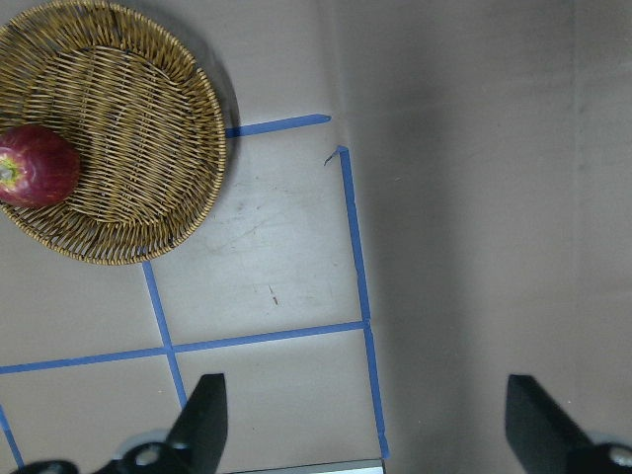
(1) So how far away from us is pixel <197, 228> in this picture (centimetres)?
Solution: 50.2
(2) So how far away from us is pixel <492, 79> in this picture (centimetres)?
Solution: 45.7
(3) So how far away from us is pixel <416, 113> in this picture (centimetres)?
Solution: 46.7
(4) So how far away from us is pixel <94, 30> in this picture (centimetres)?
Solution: 43.1
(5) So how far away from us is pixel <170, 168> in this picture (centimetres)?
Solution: 47.9
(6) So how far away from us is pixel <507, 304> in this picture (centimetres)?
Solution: 52.0
